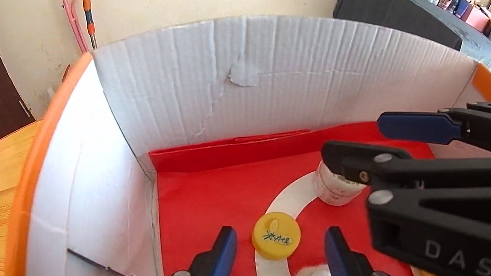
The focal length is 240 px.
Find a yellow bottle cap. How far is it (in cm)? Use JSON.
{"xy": [276, 234], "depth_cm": 14.0}
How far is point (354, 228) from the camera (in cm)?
16.3
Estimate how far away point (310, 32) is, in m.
0.110
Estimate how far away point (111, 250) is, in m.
0.082
